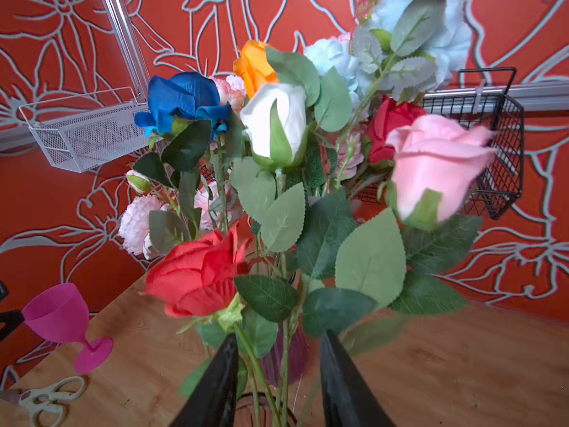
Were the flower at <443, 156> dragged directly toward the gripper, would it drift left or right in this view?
left

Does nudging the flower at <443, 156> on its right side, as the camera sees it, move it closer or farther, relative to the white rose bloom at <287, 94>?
closer

